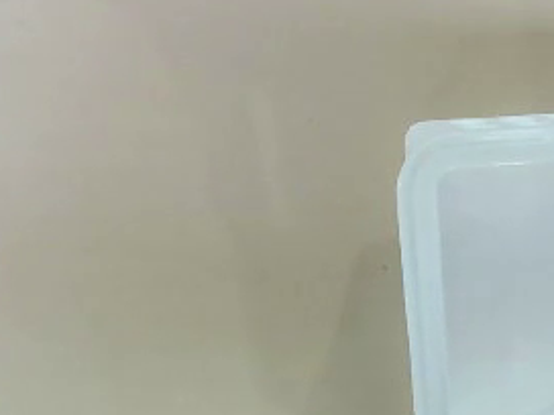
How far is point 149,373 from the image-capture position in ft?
0.804

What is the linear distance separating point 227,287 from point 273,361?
3.1 cm

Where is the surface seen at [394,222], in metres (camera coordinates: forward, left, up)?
(0.231, -0.037, -0.005)

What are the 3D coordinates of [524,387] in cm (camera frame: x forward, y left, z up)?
(19.6, -7.0, -5.0)

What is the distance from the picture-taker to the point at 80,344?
24.4cm

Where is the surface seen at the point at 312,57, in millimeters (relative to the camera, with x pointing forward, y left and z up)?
(220, -10, 45)

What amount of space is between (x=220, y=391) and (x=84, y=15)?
0.436 feet

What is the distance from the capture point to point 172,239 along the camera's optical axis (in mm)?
234

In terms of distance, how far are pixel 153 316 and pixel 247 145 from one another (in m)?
0.064

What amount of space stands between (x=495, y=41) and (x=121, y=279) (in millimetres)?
139

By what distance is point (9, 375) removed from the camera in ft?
0.814

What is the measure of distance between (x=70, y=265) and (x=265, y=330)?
0.225 ft

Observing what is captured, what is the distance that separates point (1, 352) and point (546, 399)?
0.182 metres

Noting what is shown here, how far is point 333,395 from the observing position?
25.1cm

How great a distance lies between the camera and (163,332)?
24.2 cm

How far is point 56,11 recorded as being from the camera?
0.221 m

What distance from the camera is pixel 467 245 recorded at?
179 millimetres

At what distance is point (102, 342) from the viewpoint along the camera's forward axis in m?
0.243
